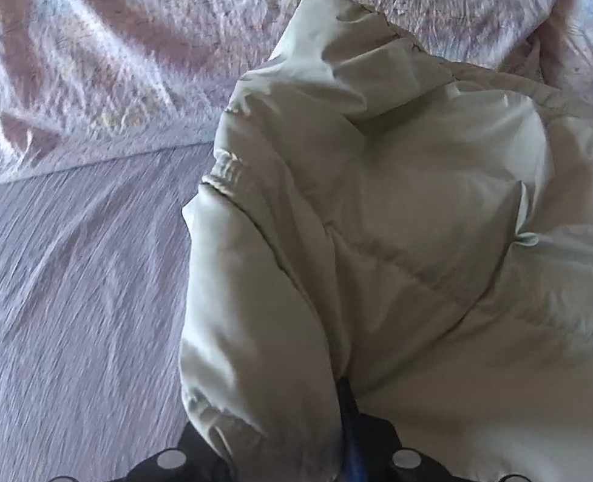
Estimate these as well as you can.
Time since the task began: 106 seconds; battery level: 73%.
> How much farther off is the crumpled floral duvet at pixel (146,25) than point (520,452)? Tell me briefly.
Around 120 millimetres, I think.
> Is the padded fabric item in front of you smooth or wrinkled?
Wrinkled
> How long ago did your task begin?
106 seconds ago
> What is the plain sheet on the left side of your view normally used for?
It is used to cover a mattress for sleeping on.
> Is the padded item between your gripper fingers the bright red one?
No, it's beige, not bright red.
